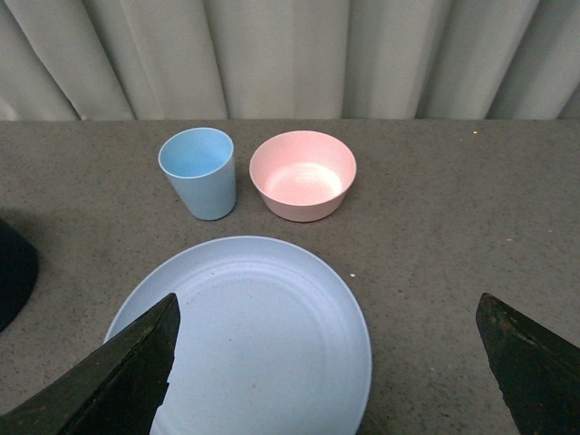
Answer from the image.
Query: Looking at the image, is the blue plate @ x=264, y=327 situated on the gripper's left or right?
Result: left
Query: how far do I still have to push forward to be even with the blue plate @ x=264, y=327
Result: 0.161 m
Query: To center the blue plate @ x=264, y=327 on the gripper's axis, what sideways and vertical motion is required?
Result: left by 0.033 m, down by 0.179 m
